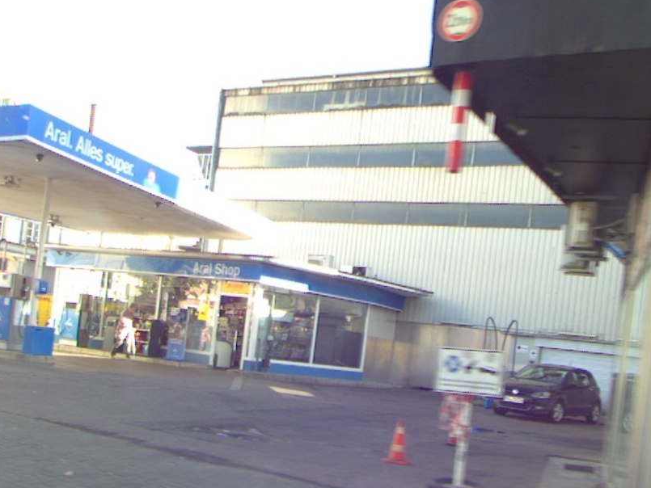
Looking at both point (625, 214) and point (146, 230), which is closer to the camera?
point (625, 214)

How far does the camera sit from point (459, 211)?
28.7 meters

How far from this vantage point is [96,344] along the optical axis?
26.1 m

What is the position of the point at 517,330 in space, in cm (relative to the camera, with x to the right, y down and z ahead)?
(643, 279, 2689)

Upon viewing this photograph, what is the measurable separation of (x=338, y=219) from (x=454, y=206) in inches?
182

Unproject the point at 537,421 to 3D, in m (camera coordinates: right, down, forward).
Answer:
(5.56, 4.48, 20.75)

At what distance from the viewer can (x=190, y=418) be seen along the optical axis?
38.5 ft

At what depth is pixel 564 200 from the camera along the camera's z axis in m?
10.2

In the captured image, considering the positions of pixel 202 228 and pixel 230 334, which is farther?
pixel 230 334

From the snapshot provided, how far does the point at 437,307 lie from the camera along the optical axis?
28351 millimetres

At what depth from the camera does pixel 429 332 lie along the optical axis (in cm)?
2843

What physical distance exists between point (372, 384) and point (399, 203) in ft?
21.5

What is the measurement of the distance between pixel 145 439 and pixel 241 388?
8.95 m

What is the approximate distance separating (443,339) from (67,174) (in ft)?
51.2

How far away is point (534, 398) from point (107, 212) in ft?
39.6

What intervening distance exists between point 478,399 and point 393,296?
2135cm

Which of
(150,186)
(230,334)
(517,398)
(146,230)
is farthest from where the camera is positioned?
(230,334)

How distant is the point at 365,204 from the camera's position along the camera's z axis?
30338 millimetres

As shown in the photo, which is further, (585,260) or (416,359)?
(416,359)

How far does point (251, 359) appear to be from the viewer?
23.1 meters

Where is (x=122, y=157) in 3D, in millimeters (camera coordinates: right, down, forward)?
(-4271, -1744, 16990)

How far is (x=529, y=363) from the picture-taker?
26.6 meters

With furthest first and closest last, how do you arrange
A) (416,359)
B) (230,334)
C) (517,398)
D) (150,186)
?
(416,359), (230,334), (517,398), (150,186)
